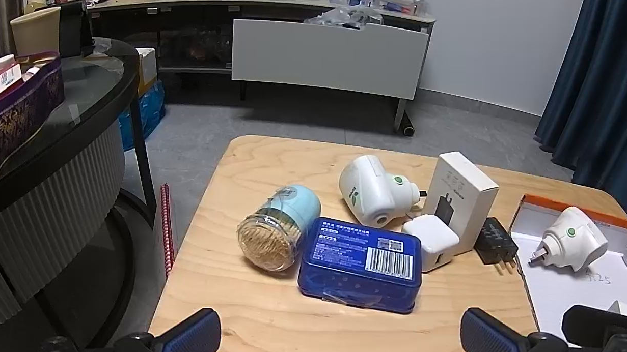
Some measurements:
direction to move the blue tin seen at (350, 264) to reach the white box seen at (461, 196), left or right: right
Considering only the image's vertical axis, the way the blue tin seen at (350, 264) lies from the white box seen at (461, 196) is down.
